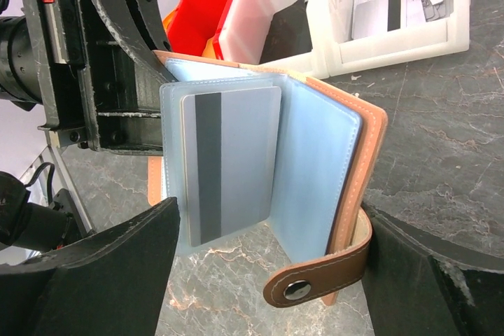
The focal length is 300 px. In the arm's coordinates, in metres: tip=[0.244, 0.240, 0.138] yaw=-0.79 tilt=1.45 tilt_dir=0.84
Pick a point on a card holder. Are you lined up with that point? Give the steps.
Card holder: pixel (322, 155)
Spot straight below the gripper: (277, 214)
Gap right in the picture: about 0.037 m
Gap up in the picture: about 0.007 m
Picture right, in the arm's axes = (cos(yaw), sin(yaw)) = (cos(-0.79), sin(-0.79)) = (0.704, -0.710)
Picture up, in the arm's axes = (-sin(yaw), cos(yaw)) = (0.710, 0.704)
Move = gap right * picture right + gap up * picture up = 0.037 * (0.704, -0.710) + 0.007 * (0.710, 0.704) = (0.031, -0.021) m
Goal = tip + move = (0.244, 0.240) + (0.031, -0.021) = (0.275, 0.219) m
Length of the move = sqrt(0.031^2 + (-0.021)^2) = 0.037 m
Lined up (within 0.02 m)? 0.037 >= 0.02, so no
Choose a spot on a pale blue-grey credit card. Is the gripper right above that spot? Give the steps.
Pale blue-grey credit card: pixel (234, 155)
Spot straight below the gripper: (277, 214)
Gap right in the picture: about -0.005 m
Gap up in the picture: about 0.019 m
Picture right, in the arm's axes = (cos(yaw), sin(yaw)) = (cos(-0.79), sin(-0.79)) = (0.704, -0.710)
Picture up, in the arm's axes = (-sin(yaw), cos(yaw)) = (0.710, 0.704)
Move = gap right * picture right + gap up * picture up = -0.005 * (0.704, -0.710) + 0.019 * (0.710, 0.704) = (0.010, 0.017) m
Goal = tip + move = (0.244, 0.240) + (0.010, 0.017) = (0.254, 0.257) m
Length of the move = sqrt(0.010^2 + 0.017^2) = 0.01972 m
Lined up (within 0.02 m)? 0.01972 < 0.02, so yes
